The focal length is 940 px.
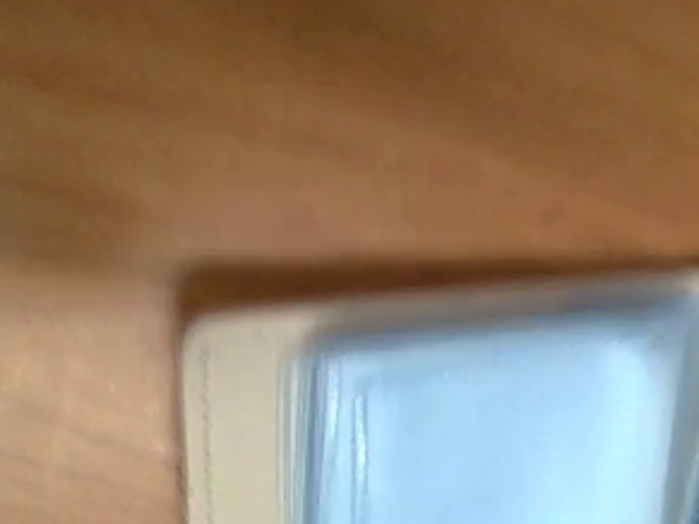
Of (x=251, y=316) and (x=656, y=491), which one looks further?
(x=656, y=491)

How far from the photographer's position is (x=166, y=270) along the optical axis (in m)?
0.14

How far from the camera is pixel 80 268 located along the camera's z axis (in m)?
0.13

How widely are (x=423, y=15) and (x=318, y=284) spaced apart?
0.04m

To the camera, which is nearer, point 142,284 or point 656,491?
point 142,284

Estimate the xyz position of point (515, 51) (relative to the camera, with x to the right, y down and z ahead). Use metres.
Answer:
(0.024, -0.030, 0.137)

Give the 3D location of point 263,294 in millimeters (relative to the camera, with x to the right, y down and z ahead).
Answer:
(-13, 5, 141)

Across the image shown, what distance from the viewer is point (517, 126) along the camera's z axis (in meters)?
0.14

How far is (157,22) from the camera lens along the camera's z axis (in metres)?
0.12

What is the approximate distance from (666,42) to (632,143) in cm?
1.6

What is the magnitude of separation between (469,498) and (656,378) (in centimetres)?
3.6

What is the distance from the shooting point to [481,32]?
0.14 m

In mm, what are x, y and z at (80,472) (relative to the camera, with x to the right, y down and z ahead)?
(-41, 32, 144)

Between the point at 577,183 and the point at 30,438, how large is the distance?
0.09 meters

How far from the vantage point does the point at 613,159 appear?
0.15m

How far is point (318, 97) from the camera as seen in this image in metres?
0.13

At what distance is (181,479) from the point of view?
148mm

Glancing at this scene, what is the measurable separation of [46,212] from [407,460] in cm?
6.3

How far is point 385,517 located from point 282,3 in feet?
0.26

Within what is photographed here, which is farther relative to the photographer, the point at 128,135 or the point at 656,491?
the point at 656,491

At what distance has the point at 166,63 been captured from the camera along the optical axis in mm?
127
